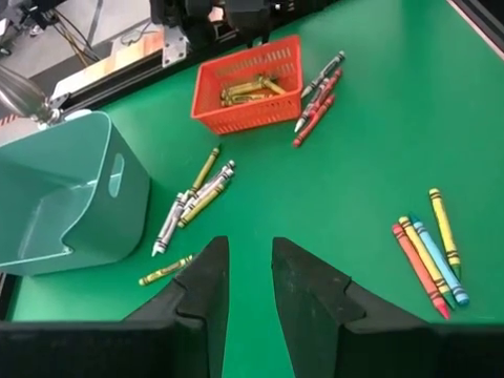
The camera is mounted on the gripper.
**Question:** Can you tell me the distance from the gripper's fingers to the yellowish crayon at (x=435, y=194) in m? Format: JSON
**Answer:** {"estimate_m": 0.296}

**Question:** Quick sanity check: is the orange crayon at (x=404, y=243) closer than 0.49 m to the end effector tips? Format: JSON
**Answer:** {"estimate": true}

